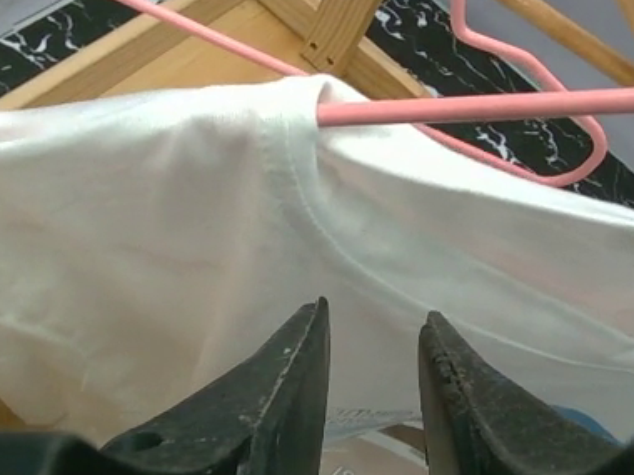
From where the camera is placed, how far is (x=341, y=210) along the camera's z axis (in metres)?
0.161

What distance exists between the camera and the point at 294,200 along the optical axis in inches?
6.23

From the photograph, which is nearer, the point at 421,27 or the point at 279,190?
the point at 279,190

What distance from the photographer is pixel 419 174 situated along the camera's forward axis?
15.2cm

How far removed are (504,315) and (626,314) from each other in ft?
0.108

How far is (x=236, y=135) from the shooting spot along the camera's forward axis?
6.14 inches

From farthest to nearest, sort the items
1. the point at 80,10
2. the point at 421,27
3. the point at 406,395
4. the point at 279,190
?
the point at 421,27 → the point at 80,10 → the point at 406,395 → the point at 279,190

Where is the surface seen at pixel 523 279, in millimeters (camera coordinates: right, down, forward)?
(55, 11, 170)

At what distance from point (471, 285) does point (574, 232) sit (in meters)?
0.032

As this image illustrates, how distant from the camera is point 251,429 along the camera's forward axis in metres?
0.078

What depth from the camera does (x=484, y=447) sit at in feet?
0.227

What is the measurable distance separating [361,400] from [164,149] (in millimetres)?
113

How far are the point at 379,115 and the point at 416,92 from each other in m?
0.486

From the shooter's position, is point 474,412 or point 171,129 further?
point 171,129

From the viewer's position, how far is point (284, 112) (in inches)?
5.98

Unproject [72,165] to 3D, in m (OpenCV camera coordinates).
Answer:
(-0.064, -0.019, 0.180)

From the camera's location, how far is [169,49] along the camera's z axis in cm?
62.1

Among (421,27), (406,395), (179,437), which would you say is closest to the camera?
(179,437)

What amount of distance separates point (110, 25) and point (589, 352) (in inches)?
22.56

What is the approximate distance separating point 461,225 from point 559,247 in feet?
0.082

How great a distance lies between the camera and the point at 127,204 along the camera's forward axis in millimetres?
183

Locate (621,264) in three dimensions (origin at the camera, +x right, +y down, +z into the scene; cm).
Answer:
(7.6, 0.7, 15.6)

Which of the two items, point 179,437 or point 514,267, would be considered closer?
point 179,437
